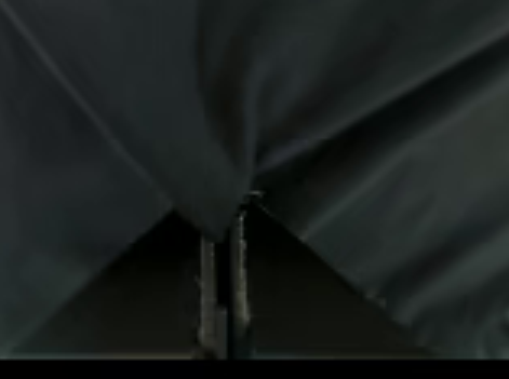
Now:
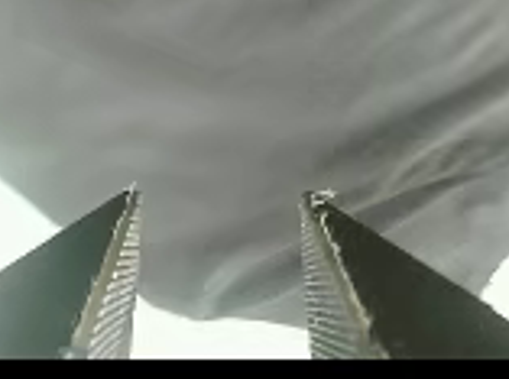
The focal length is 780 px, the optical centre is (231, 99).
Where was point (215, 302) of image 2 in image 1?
out of view
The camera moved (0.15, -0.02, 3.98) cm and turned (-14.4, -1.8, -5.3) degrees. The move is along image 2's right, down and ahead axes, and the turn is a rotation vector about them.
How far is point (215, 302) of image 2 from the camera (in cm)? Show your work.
Same point in image 1: out of view, so can't triangulate
Estimated depth ≈ 38.6 cm
